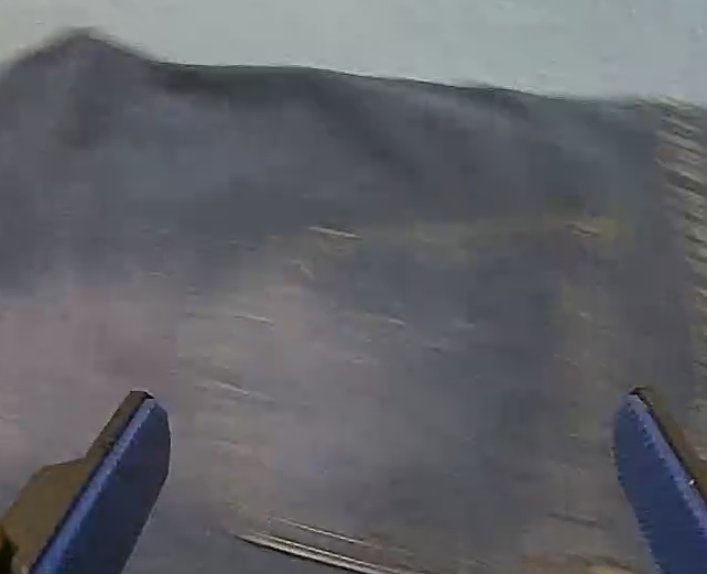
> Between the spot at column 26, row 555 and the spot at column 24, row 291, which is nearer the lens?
The spot at column 26, row 555.
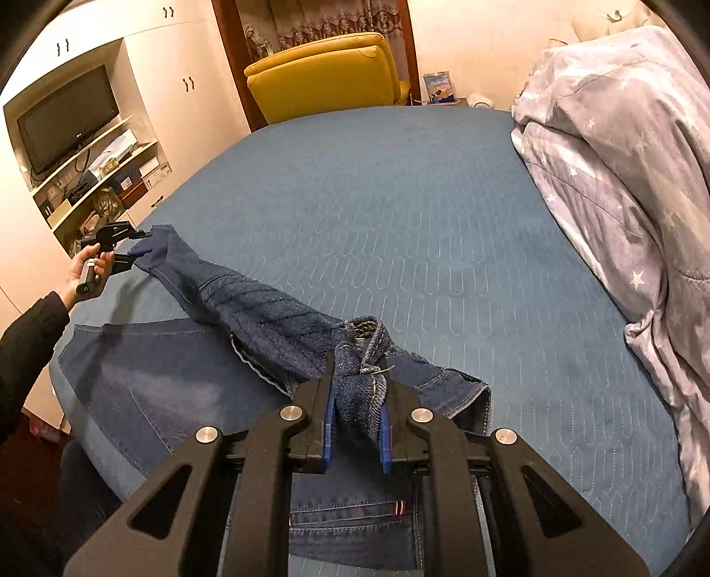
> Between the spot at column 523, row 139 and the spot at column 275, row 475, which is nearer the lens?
The spot at column 275, row 475.
